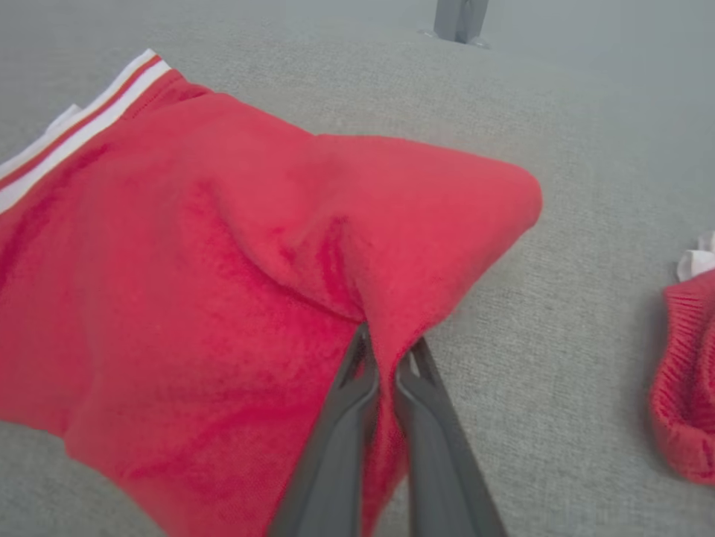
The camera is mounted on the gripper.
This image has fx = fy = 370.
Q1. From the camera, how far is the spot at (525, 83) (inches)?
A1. Its depth is about 10.6 inches.

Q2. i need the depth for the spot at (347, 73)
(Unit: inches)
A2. About 10.4 inches.

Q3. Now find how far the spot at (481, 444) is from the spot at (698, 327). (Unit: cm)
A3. I'd say 10.3 centimetres.

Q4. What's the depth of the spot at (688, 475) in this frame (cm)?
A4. It's about 11.4 centimetres away.

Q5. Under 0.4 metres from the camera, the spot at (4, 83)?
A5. yes

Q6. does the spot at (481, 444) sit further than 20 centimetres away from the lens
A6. no

